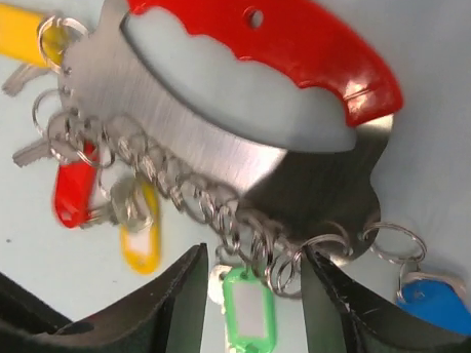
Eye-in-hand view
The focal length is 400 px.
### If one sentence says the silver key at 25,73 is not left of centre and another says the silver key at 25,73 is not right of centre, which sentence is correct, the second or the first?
the second

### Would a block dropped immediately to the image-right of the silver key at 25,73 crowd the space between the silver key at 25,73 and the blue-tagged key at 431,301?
yes

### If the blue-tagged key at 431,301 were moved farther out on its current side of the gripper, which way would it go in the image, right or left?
right

